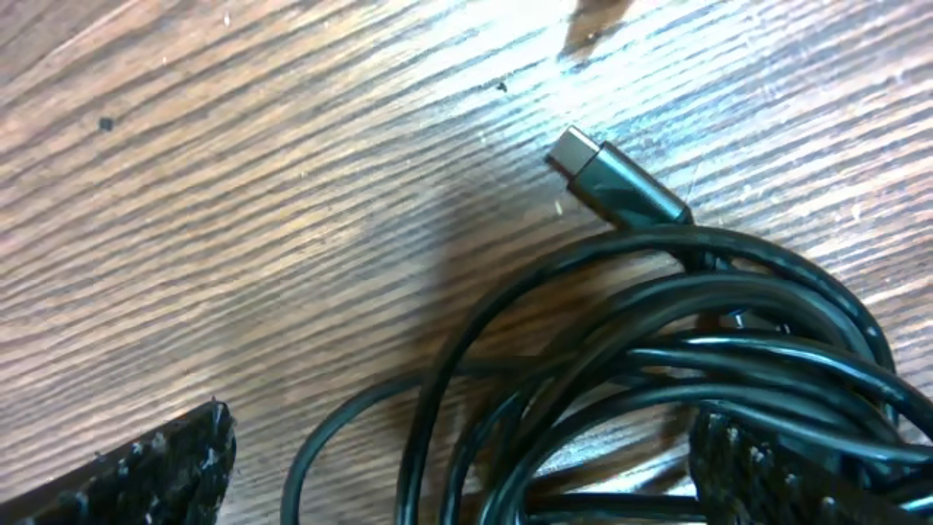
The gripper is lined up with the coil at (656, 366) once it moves 0.042 m right and 0.006 m up.
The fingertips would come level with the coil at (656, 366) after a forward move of 0.013 m.
